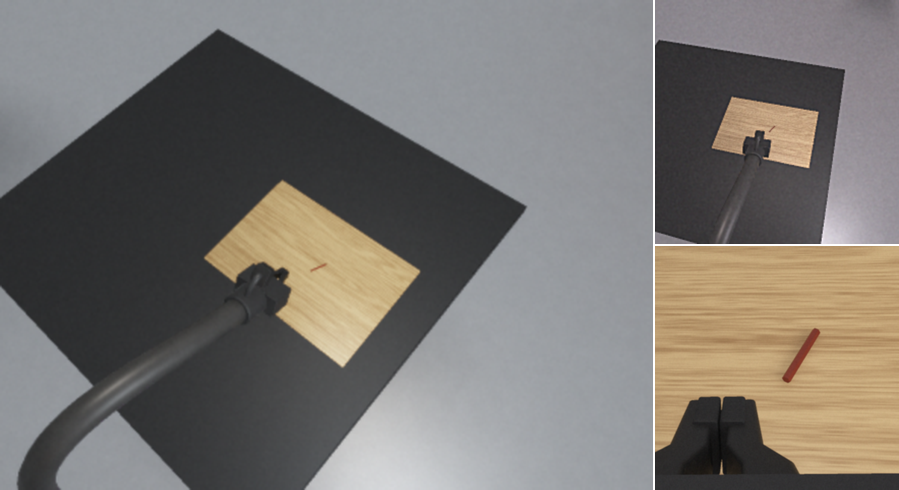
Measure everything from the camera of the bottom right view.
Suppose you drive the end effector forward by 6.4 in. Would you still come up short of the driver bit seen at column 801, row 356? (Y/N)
N
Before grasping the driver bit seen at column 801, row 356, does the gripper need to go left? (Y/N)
N
